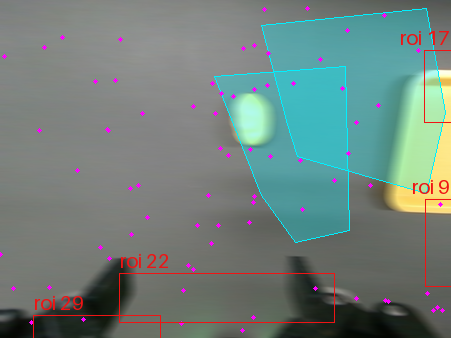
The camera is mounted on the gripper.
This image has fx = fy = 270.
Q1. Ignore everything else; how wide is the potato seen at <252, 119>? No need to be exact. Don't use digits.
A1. six centimetres

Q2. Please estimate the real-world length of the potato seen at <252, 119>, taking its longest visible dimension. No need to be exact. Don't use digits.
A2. nine centimetres

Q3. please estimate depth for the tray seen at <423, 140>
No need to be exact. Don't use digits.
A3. fifty-two centimetres

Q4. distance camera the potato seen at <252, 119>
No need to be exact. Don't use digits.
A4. forty-seven centimetres

